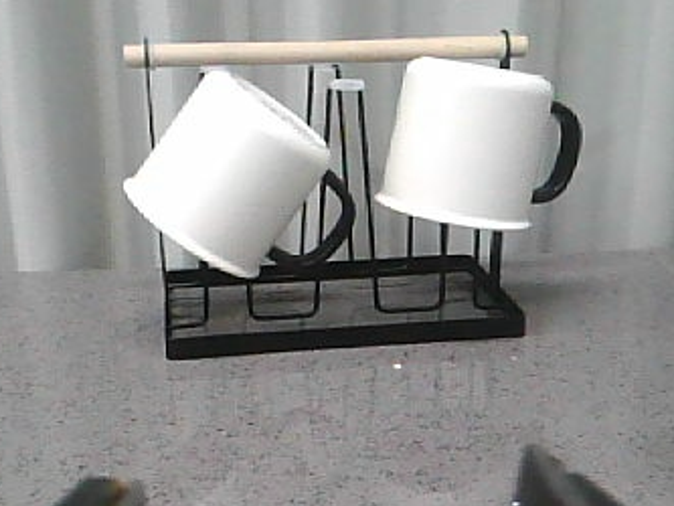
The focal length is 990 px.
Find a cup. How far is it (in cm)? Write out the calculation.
Position in the image: (468, 144)
Endpoints: (466, 226), (501, 70)
Span in pixels = √((501 - 466)² + (226 - 70)²) = 160 px
Physical span ≈ 8.8 cm
Depth = focal length · physical span / span in pixels = 990 · 8.8 / 160 = 54.5 cm
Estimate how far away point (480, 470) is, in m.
0.48
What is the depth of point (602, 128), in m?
0.79
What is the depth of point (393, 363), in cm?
60.4
